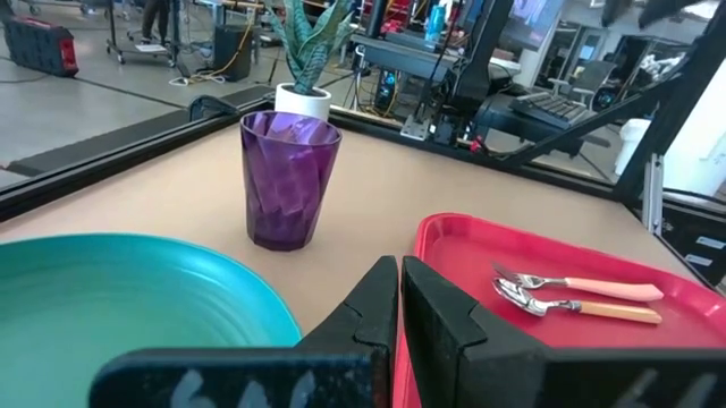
camera proximity the point at 290,159 vs the point at 673,244 = The point at 290,159.
the point at 199,54 distance from viewpoint = 469.2 cm.
the point at 504,150 minus the point at 354,261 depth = 46.6 cm.
foreground pick, the point at 332,161 vs the point at 515,217 = The point at 332,161.
